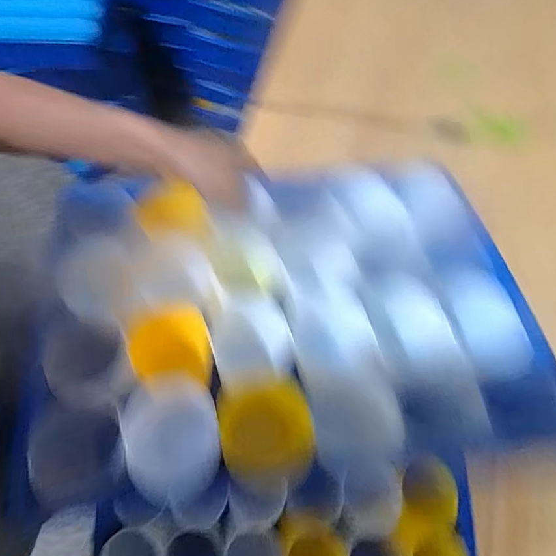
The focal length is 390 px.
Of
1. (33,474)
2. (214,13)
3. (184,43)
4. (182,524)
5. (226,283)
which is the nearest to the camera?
(33,474)

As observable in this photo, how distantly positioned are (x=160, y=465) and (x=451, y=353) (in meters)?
0.239

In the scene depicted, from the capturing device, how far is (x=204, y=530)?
0.449 meters

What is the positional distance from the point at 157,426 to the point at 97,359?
0.067m

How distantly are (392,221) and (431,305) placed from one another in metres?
0.080

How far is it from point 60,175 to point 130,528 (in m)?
0.378

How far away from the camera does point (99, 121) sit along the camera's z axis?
31.7cm

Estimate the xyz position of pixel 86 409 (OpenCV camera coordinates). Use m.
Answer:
(-0.140, 0.092, 0.285)

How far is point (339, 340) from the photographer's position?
332mm

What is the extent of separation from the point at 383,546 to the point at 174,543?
22.9cm

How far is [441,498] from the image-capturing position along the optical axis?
1.665 feet

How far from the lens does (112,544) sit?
17.22 inches

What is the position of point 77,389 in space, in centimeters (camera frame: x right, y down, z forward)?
(-14.8, 7.9, 28.6)

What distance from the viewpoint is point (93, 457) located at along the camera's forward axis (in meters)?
0.275

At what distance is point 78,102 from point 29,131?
50 millimetres

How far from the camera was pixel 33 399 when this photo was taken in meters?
0.275

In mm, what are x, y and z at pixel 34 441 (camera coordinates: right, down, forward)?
(-168, 109, 268)

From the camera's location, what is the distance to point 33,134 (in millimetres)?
311

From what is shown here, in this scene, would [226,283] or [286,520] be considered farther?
[286,520]

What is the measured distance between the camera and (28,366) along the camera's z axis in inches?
10.88

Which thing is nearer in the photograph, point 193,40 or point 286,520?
point 286,520

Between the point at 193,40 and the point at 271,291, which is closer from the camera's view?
the point at 271,291

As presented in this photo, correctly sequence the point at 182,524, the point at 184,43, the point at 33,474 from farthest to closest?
the point at 184,43 → the point at 182,524 → the point at 33,474
